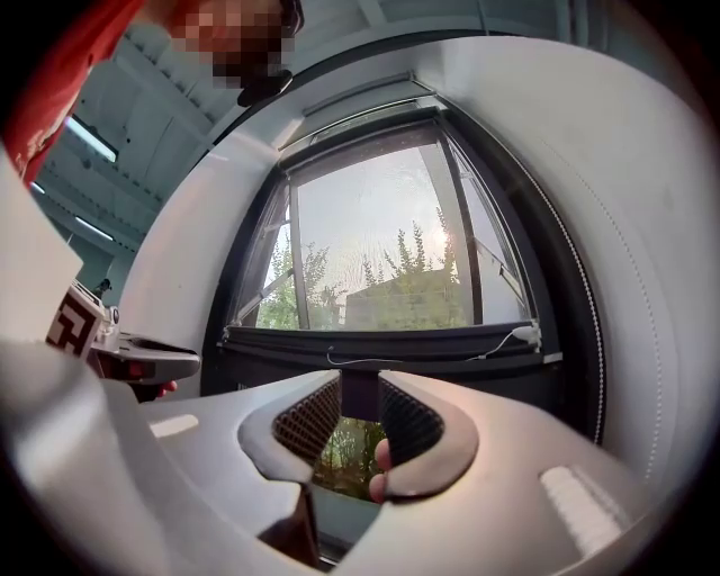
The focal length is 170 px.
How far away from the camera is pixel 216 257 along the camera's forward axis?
0.42 metres

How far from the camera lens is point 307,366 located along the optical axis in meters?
0.27

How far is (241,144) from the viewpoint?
1.533 feet

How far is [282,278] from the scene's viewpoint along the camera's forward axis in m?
0.66

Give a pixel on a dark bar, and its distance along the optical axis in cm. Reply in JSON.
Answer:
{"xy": [428, 338], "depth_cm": 22.1}

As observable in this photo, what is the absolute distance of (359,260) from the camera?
0.63 metres

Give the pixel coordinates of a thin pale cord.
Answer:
[496, 345]

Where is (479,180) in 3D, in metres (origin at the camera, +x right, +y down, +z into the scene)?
(0.260, -0.229, 0.285)

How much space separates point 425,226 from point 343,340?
1.574ft

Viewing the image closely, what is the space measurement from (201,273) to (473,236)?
0.78 metres

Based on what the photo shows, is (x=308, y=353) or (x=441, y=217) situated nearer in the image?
(x=308, y=353)

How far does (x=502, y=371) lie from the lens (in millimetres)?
169

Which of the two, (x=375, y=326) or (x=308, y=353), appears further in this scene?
(x=375, y=326)

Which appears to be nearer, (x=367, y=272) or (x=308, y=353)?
(x=308, y=353)

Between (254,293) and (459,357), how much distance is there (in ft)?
1.94

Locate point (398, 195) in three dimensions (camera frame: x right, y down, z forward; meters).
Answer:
(0.150, -0.340, 0.574)

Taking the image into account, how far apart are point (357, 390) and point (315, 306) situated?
1.659 feet

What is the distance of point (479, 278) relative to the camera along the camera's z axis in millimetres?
444

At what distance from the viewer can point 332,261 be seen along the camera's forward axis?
0.67 metres
